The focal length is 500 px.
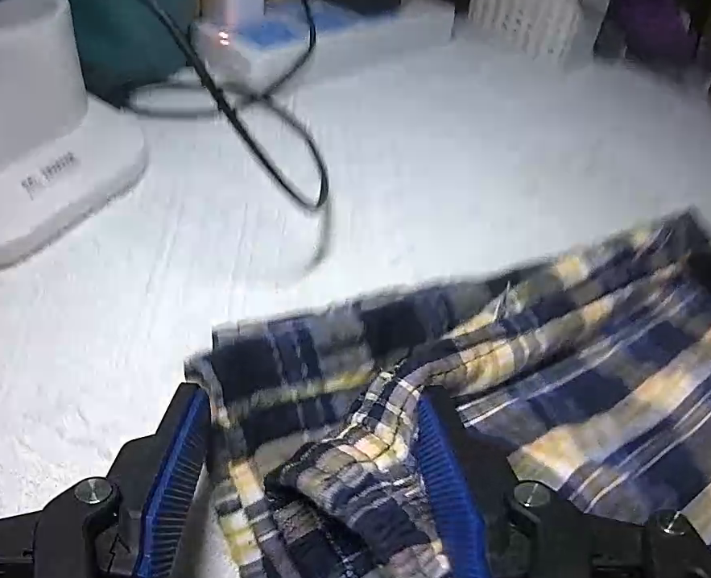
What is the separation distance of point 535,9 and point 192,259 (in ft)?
1.036

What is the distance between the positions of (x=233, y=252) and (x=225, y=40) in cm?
13.8

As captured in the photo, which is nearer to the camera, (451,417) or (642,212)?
(451,417)

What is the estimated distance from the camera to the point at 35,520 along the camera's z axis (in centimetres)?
6.9

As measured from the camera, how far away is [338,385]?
146 mm

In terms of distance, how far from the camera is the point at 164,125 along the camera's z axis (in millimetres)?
225

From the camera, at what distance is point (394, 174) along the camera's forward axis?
228mm

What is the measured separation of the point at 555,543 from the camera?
2.62 inches

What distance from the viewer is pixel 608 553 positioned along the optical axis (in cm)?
6.9

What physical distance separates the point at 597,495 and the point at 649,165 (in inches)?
9.71

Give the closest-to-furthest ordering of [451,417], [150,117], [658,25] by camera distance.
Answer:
[451,417] → [150,117] → [658,25]

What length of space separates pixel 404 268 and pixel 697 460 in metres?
0.135

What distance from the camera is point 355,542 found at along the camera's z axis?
0.111 metres

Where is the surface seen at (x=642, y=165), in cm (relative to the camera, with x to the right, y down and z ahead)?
(19.2, -7.9, 28.0)

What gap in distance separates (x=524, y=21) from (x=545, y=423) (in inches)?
12.52

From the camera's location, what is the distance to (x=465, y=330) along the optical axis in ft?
0.492

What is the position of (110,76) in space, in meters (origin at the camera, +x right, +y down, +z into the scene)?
(-0.128, -0.112, 0.221)

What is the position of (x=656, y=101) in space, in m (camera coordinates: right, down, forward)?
(0.268, -0.159, 0.352)

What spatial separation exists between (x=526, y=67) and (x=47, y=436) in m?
0.376

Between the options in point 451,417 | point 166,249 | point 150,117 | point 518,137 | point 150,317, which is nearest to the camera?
point 451,417

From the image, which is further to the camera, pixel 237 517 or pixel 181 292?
pixel 181 292

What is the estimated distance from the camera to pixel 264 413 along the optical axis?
13.4 centimetres
